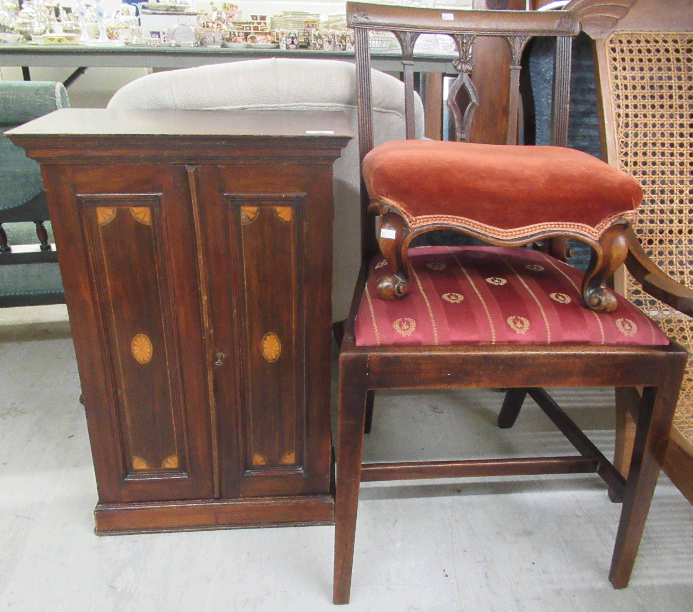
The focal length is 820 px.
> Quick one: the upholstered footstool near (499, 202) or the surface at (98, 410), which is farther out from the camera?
the surface at (98, 410)
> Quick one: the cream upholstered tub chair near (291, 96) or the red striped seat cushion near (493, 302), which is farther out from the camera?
the cream upholstered tub chair
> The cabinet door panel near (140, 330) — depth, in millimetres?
approx. 1374 millimetres
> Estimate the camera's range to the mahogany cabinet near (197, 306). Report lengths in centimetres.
approx. 136.2 centimetres
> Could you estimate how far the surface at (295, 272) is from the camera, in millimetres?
approx. 1359 millimetres
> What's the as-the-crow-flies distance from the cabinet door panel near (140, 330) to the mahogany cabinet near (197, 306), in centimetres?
approx. 10.6 centimetres
